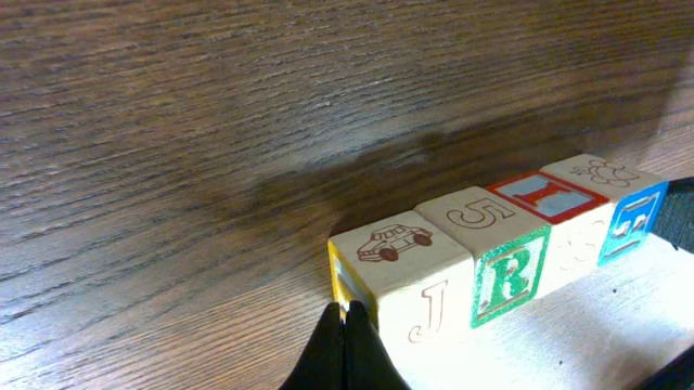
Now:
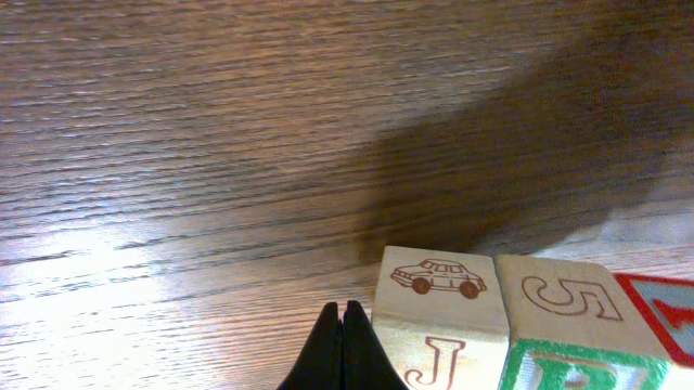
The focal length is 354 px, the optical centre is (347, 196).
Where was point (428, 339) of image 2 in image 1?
moved
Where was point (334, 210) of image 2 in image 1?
[37, 261]
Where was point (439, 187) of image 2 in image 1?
[178, 206]
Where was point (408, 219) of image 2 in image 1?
[152, 249]
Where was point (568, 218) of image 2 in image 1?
[349, 208]
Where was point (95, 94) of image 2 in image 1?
out of view
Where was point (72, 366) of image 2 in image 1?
out of view
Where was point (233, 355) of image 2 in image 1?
out of view
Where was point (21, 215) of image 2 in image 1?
out of view
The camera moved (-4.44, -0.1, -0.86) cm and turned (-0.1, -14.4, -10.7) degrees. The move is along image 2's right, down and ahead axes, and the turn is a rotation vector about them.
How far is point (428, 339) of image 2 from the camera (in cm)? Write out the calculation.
Match in image 1: it moved, so can't triangulate
Depth ~ 7.9 cm
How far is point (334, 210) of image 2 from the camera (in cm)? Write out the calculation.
Match in image 1: (37, 261)
Lens distortion: small
Corrected for the turn = (37, 261) rotated by (0.1, 14.4, 10.7) degrees = (163, 208)
Parallax in x = 163 - 334 = -171 px
Pixels from centre = 163 - 347 = -184 px
Depth = (focal length * move right - pixels from centre * move ahead) / parallax = (354 * (-4.44) - (-184) * (-0.86)) / (-171) = (-1571.76 - 158.24) / (-171) = -1730 / (-171) = 10.1 cm
